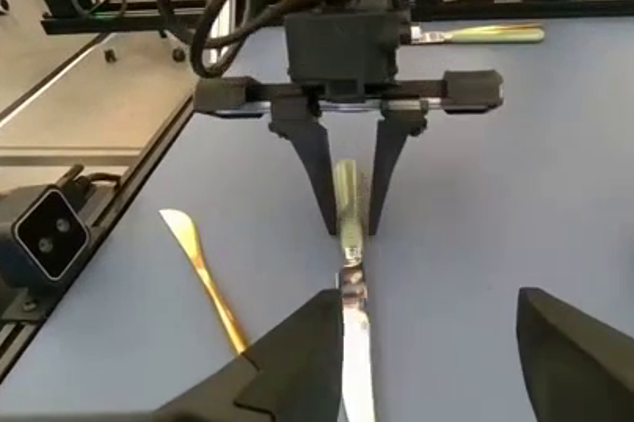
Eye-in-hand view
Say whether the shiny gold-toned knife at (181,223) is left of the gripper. yes
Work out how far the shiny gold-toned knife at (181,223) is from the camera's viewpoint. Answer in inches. 13.9
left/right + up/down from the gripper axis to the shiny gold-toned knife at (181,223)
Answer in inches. left 5.9, then down 2.6
